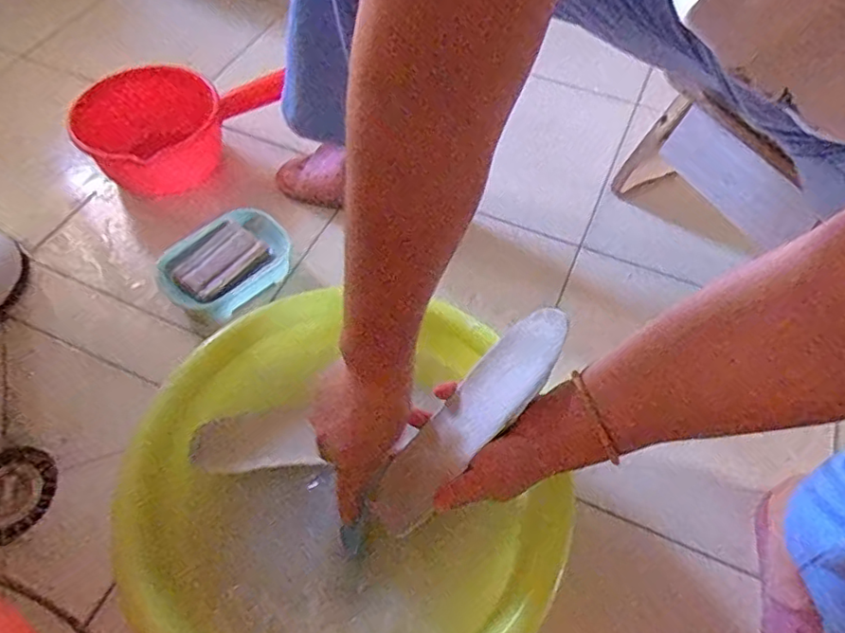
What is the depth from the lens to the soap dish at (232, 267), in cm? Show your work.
Edge pixels: (173, 303), (279, 223)
Actual size across the line of sight ≈ 15.0 cm
Size in pixels = √((279 - 173)² + (303 - 223)²) = 133 px
Focal length ≈ 580 px
Depth = focal length × actual size / size in pixels = 580 × 15.0 / 133 = 65.4 cm
